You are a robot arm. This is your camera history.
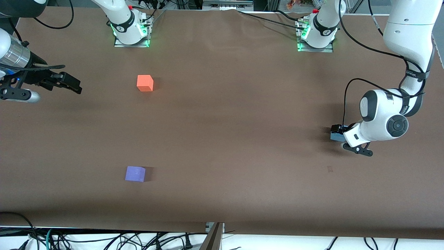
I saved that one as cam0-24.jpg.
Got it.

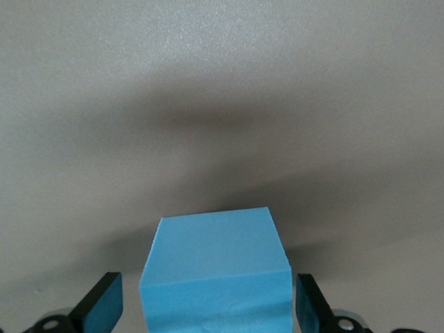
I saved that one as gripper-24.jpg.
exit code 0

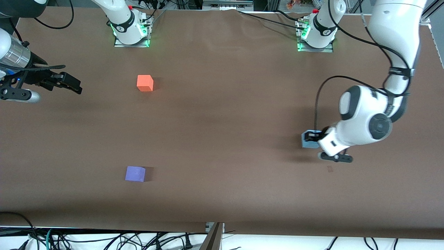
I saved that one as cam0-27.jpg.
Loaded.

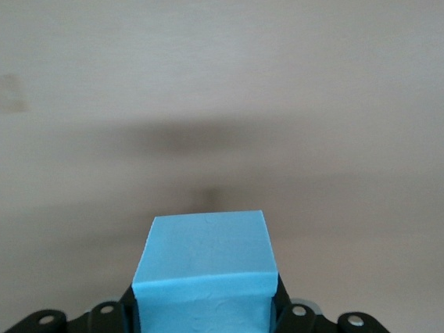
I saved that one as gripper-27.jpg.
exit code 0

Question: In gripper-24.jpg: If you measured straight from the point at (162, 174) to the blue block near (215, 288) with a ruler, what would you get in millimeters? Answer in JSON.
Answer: {"answer_mm": 68}

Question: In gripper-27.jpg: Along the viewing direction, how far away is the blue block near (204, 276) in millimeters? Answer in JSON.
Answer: {"answer_mm": 126}

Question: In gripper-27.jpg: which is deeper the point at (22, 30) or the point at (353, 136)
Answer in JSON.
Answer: {"answer": "point at (353, 136)"}

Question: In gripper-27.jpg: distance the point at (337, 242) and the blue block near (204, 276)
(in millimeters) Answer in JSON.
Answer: {"answer_mm": 213}

